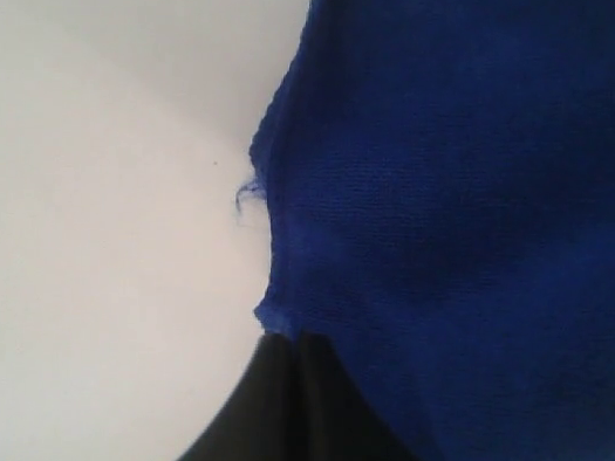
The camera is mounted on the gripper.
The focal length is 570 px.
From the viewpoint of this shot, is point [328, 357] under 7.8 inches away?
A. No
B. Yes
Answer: B
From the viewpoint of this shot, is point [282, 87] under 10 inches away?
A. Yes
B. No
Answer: A
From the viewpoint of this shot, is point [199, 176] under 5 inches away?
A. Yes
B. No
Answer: B
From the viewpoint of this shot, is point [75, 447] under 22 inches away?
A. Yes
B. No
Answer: A
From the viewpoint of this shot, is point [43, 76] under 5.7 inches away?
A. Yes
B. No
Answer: B
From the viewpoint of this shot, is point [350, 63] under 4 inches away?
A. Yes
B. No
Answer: B
